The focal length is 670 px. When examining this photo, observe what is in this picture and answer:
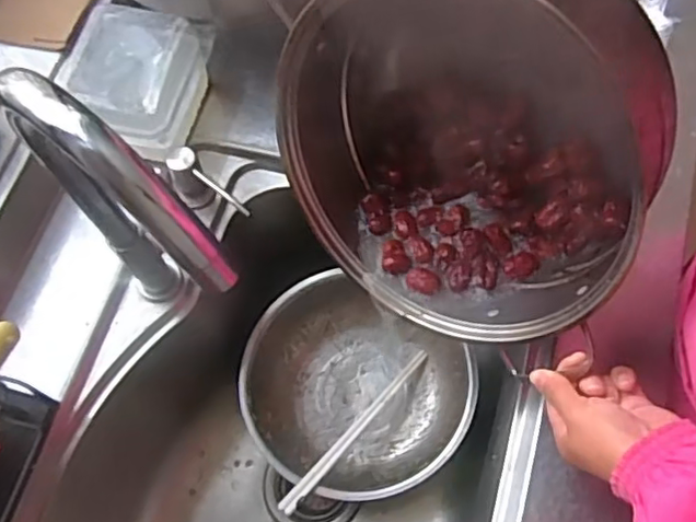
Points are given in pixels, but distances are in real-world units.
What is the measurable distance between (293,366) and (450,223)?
0.929 ft

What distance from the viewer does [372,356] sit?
76.2 centimetres

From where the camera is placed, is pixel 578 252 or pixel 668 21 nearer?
pixel 578 252

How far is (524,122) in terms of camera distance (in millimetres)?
518

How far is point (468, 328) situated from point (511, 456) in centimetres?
12.1

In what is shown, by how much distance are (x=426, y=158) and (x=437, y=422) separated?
29.5 centimetres

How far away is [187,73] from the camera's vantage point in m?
0.624

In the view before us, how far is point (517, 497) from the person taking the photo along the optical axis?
513 millimetres

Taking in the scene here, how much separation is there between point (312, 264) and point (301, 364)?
0.407 feet

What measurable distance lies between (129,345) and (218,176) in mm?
184

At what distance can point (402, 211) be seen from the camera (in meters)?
0.576

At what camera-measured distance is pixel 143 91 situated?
60.9cm

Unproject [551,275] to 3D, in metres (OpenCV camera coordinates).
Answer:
(0.163, 0.012, 0.530)

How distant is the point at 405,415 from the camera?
73.6 cm

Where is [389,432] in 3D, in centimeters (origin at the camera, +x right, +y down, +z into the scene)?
(4.6, 19.2, 72.6)

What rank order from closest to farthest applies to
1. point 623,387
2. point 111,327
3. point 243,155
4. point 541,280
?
point 623,387 < point 541,280 < point 111,327 < point 243,155

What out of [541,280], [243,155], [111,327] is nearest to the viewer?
[541,280]

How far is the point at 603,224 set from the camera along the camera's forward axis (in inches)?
20.21

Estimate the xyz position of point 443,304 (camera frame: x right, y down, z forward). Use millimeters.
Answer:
(78, 36, 537)

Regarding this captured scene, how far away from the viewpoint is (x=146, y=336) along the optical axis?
1.982ft

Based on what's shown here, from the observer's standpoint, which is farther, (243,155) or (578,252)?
(243,155)

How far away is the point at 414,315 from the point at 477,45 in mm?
212
